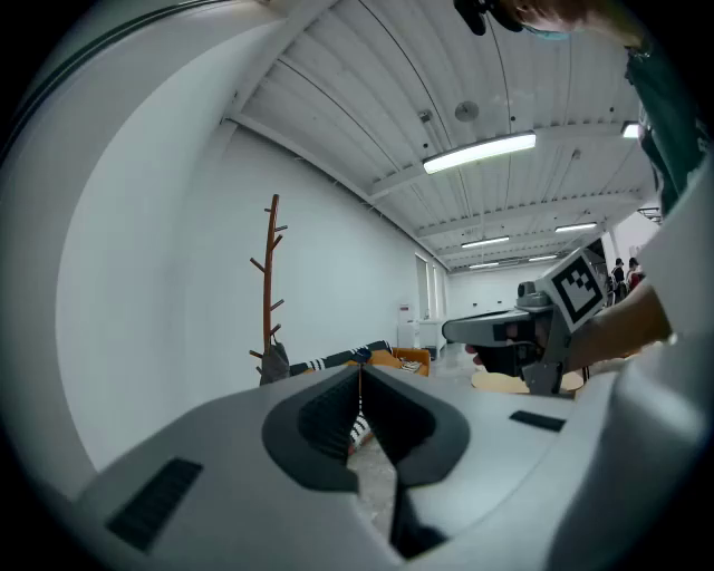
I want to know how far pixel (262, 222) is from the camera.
113.3 cm

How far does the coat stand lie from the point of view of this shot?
65.3 cm

